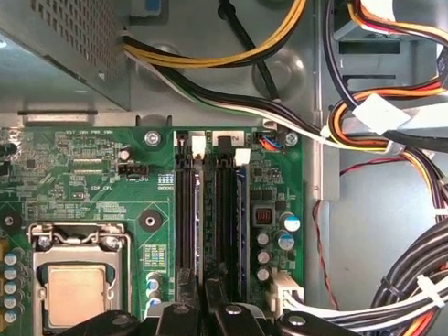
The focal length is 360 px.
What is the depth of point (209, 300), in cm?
12.4
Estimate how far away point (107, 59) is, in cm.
14.2
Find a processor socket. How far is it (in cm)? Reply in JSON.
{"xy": [73, 289], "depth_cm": 18.5}
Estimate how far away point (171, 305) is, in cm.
11.5
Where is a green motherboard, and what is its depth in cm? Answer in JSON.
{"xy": [97, 167], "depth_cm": 19.2}
